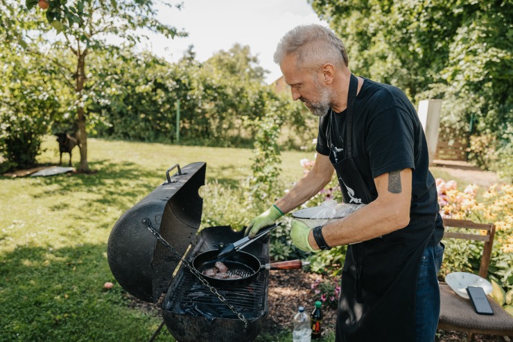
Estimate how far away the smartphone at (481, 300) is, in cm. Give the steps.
Opposite edges: (473, 286), (486, 315)
Physical size across the view ≈ 23.7 cm
Size in pixels = √((486 − 473)² + (315 − 286)²) = 32 px
Focal length ≈ 350 px
Distance from the camera = focal length × physical size ÷ size in pixels = 350 × 23.7 ÷ 32 = 259.2 cm
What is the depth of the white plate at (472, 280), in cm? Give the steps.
Opposite edges: (444, 280), (491, 291)
Physical size across the view ≈ 39.8 cm
Size in pixels = √((491 − 444)² + (291 − 280)²) = 48 px
Distance from the camera = focal length × physical size ÷ size in pixels = 350 × 39.8 ÷ 48 = 290.2 cm
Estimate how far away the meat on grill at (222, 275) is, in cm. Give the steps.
Opposite edges: (214, 276), (229, 275)
Physical size across the view ≈ 9.5 cm
Size in pixels = √((229 − 214)² + (276 − 275)²) = 15 px
Distance from the camera = focal length × physical size ÷ size in pixels = 350 × 9.5 ÷ 15 = 221.7 cm
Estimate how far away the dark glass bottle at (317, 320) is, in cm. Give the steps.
Opposite edges: (317, 300), (317, 339)
Physical size across the view ≈ 33.6 cm
Size in pixels = 339 − 300 = 39 px
Distance from the camera = focal length × physical size ÷ size in pixels = 350 × 33.6 ÷ 39 = 301.5 cm
